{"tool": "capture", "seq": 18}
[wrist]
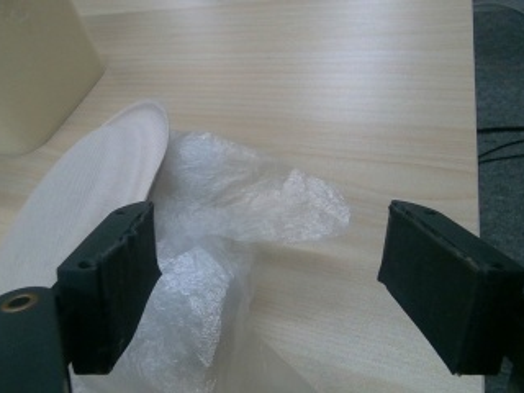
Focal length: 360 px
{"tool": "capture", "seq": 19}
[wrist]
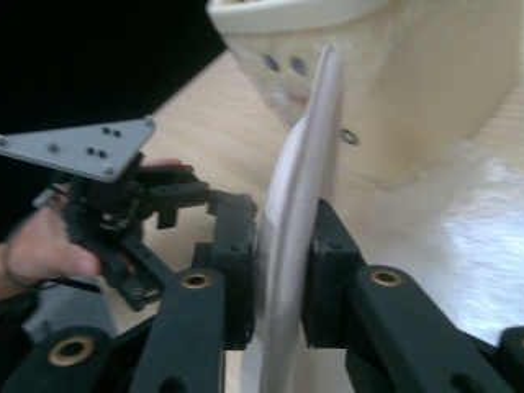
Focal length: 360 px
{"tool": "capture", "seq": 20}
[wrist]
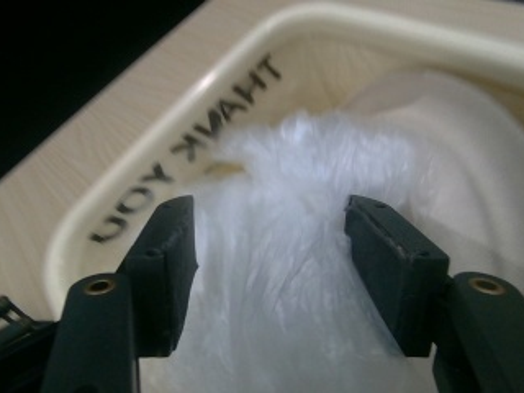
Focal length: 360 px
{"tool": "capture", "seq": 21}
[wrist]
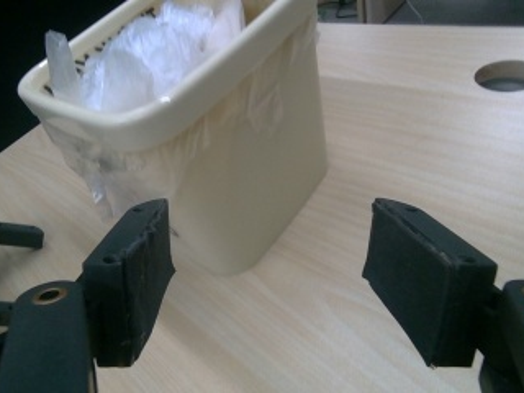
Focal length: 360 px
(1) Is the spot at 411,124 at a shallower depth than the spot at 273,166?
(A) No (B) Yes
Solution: A
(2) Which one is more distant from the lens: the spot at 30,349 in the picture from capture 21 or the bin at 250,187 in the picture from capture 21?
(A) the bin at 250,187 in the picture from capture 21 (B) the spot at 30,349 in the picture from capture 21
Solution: A
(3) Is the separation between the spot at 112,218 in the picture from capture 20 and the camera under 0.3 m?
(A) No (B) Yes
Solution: B
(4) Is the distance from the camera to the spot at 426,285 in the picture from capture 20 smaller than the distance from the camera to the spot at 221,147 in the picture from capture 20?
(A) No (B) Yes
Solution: B
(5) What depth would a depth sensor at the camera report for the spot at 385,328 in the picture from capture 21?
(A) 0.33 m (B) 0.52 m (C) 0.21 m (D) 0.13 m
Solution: C
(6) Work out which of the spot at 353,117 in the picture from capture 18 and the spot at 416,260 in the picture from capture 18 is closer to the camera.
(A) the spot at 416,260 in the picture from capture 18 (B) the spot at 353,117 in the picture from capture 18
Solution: A
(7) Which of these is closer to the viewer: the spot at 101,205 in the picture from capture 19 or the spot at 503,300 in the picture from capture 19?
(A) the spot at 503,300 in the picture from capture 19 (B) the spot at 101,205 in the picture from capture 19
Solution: A
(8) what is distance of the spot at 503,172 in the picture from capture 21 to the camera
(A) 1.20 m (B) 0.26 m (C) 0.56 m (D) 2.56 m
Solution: B
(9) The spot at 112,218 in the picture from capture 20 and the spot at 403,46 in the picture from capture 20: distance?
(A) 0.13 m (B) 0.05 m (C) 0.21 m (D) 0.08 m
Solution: A
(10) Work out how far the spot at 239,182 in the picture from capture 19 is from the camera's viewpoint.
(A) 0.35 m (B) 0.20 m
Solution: A
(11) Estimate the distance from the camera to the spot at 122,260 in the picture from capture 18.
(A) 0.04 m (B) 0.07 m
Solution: B
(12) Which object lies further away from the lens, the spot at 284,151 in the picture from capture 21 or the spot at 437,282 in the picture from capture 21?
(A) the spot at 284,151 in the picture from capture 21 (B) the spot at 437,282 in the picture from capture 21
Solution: A
